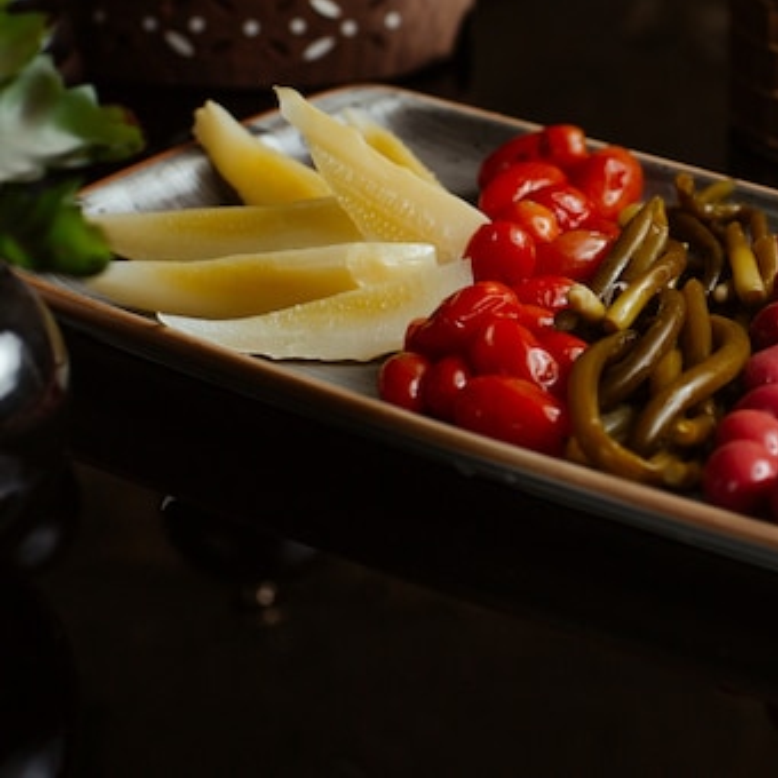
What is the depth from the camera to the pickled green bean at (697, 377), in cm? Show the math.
Opposite edges: (741, 324), (642, 454)
Physical span parallel to the image plane ≈ 3.6 cm
Span in the image = √((741 − 642)² + (454 − 324)²) = 163 px
Focal length ≈ 4300 px
Depth = focal length × physical span / span in the image = 4300 × 3.6 / 163 = 95.0 cm
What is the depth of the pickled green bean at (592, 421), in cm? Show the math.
Opposite edges: (605, 337), (680, 490)
Physical span parallel to the image plane ≈ 3.7 cm
Span in the image = √((680 − 605)² + (490 − 337)²) = 170 px
Depth = focal length × physical span / span in the image = 4300 × 3.7 / 170 = 93.6 cm
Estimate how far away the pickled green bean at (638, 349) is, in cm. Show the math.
Opposite edges: (684, 299), (602, 408)
Physical span parallel to the image plane ≈ 3.1 cm
Span in the image = √((684 − 602)² + (408 − 299)²) = 136 px
Depth = focal length × physical span / span in the image = 4300 × 3.1 / 136 = 98.0 cm
